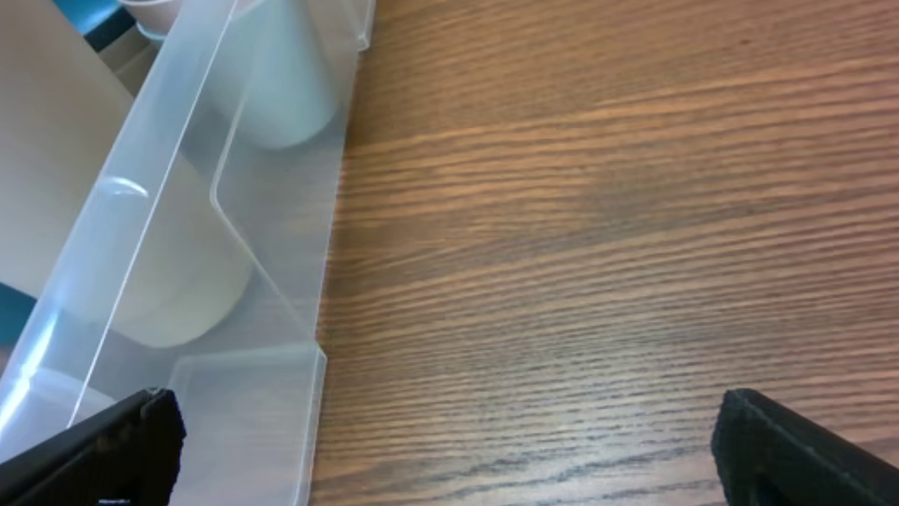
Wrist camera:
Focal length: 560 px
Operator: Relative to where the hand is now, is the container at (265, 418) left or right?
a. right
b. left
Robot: b
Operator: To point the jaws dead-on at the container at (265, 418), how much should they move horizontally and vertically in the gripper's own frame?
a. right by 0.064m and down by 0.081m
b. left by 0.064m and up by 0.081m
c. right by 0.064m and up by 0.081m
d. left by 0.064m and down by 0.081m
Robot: d
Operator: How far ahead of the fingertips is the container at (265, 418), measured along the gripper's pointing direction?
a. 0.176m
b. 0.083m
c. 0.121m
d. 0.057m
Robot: b
